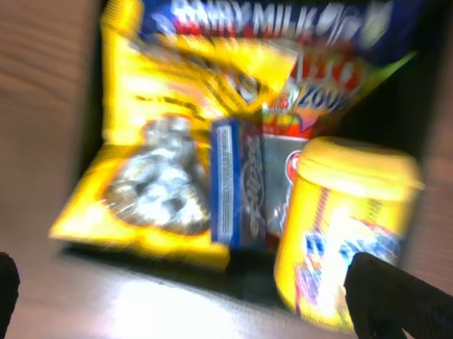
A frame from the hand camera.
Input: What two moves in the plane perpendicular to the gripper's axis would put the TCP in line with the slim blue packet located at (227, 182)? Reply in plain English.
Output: The in-plane displacement from the gripper axis to the slim blue packet located at (227, 182) amounts to 0.028 m right and 0.028 m down.
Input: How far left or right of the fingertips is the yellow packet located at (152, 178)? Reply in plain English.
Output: 0.017 m left, more or less.
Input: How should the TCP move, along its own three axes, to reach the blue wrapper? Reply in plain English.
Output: That's 0.047 m right, 0.064 m up and 0.124 m forward.
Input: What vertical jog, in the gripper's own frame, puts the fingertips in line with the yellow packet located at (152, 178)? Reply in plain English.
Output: The gripper's vertical error to the yellow packet located at (152, 178), expressed in its own frame, is 0.027 m down.
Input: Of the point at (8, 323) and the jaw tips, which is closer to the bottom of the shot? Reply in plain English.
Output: The point at (8, 323) is closer to the bottom edge than the jaw tips.
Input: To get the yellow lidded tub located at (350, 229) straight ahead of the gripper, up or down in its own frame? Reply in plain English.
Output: For pointing at the yellow lidded tub located at (350, 229), the required vertical shift in the tool frame is down.
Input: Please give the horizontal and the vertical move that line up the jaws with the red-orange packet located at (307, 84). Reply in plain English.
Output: That's 0.077 m right and 0.025 m up.
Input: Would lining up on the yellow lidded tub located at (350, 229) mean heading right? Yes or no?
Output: yes
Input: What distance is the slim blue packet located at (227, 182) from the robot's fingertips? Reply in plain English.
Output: Estimated at 0.114 m.
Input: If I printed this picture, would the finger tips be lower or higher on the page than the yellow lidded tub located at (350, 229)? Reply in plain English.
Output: The finger tips are lower in the picture.
